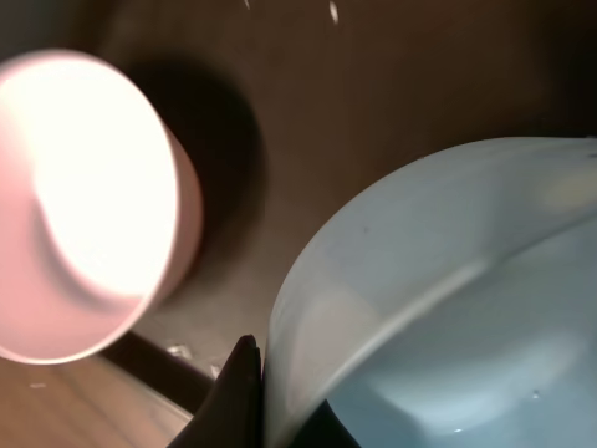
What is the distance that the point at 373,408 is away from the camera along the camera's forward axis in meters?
0.123

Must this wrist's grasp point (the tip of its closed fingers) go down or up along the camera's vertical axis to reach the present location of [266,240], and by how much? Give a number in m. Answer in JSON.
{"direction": "up", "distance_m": 0.027}

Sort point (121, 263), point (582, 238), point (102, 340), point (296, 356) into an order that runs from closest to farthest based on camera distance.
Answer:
point (296, 356)
point (582, 238)
point (102, 340)
point (121, 263)

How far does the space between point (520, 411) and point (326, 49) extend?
15.3 cm

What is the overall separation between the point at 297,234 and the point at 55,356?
0.107m

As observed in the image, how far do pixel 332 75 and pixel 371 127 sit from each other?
0.029 meters

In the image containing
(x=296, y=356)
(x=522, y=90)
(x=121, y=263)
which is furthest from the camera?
(x=121, y=263)

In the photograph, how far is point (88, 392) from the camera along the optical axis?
193 millimetres

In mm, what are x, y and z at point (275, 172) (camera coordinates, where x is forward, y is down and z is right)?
(180, -23, -11)

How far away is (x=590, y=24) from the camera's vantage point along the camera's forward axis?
0.162 meters

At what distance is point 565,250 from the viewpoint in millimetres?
112

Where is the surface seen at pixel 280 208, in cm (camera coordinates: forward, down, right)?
(17.8, -0.7, -0.8)

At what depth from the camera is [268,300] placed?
177 millimetres

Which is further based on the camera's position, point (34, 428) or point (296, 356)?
point (34, 428)

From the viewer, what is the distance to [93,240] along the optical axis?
0.190 meters

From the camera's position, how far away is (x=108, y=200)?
0.187 meters

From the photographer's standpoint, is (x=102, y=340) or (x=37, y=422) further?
(x=37, y=422)

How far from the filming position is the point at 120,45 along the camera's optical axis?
0.199 meters

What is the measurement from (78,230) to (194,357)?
0.085 m

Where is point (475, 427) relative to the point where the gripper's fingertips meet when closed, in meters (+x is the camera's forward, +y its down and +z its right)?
(0.034, 0.028, 0.063)

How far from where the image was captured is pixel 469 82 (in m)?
0.168

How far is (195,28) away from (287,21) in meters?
0.046

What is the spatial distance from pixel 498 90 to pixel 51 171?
0.203 metres

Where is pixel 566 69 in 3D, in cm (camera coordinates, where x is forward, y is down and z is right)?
(16.2, -5.9, 10.1)

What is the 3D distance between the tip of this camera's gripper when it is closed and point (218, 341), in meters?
0.091

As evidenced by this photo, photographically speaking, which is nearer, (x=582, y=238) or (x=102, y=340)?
(x=582, y=238)

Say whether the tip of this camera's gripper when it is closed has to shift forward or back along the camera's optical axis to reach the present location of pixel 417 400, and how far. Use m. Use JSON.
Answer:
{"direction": "forward", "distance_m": 0.032}
